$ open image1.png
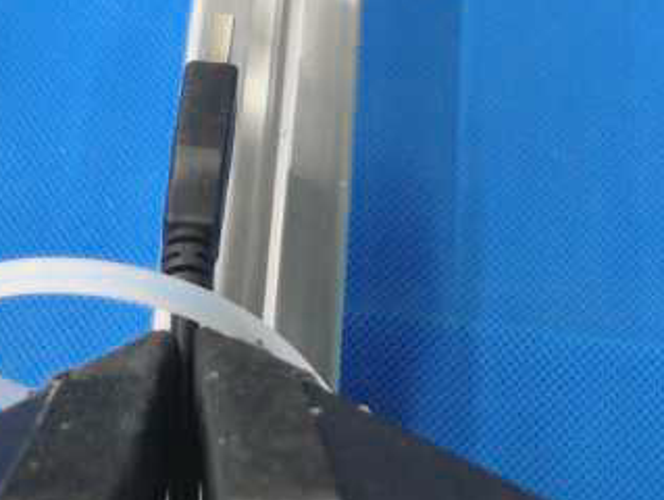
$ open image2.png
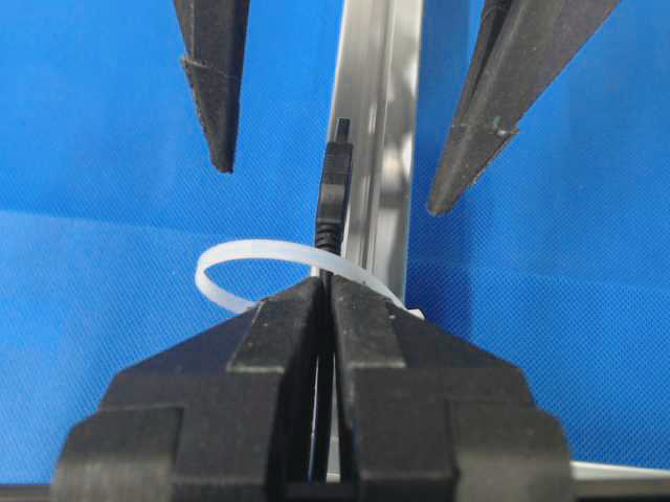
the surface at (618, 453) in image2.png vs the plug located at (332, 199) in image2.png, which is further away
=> The surface at (618, 453) in image2.png.
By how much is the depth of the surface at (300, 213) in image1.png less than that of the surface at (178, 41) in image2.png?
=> 0.061 meters.
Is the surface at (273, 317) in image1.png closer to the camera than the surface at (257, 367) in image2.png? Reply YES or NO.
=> NO.
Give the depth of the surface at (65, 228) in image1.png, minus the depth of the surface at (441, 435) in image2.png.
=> 0.161 meters.
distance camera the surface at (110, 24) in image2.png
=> 0.280 meters.
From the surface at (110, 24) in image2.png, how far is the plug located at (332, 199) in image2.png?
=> 0.181 meters.
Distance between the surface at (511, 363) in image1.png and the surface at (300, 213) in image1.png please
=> 0.048 meters.
